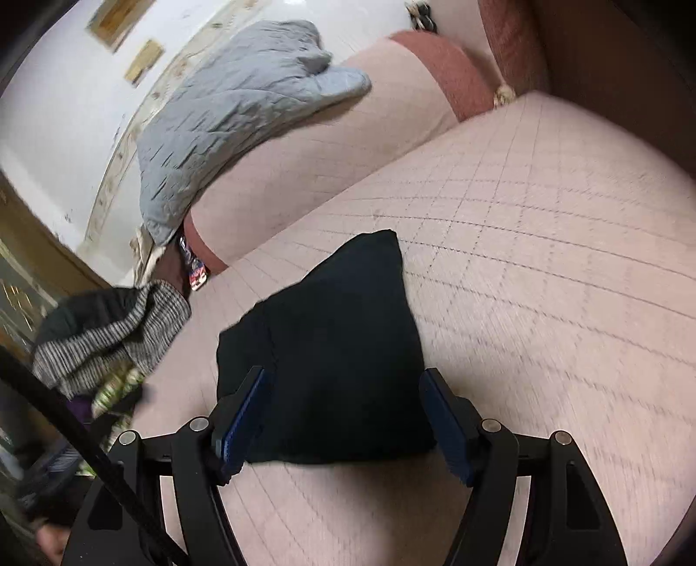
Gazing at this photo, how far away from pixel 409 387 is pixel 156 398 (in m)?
0.57

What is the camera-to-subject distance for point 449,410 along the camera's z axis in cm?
8.0

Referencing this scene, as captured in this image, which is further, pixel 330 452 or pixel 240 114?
pixel 240 114

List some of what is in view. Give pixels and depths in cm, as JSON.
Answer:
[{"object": "grey quilted blanket", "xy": [244, 113], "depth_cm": 38.1}, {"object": "grey checked garment", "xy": [113, 335], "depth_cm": 51.5}, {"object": "pink quilted seat", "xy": [543, 261], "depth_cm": 15.9}, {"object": "pink back cushion", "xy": [330, 147], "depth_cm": 43.3}, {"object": "black pants", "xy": [339, 314], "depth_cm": 20.1}]

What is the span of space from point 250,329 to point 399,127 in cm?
40.7

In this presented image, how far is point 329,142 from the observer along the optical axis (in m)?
0.43

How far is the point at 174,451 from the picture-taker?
0.187 ft

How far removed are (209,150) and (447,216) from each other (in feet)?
1.58

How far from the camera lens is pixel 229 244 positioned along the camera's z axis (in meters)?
0.60

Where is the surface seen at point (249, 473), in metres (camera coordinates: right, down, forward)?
(-0.092, 0.169, 0.210)

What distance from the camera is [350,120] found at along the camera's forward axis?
1.299 ft

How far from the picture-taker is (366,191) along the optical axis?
1.297 feet

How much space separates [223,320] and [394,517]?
410 millimetres

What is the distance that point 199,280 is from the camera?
0.66 m

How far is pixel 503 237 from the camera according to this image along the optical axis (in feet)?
0.63

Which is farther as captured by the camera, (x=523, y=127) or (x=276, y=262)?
(x=276, y=262)

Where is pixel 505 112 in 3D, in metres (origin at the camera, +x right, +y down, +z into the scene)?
(0.270, -0.314, 0.302)
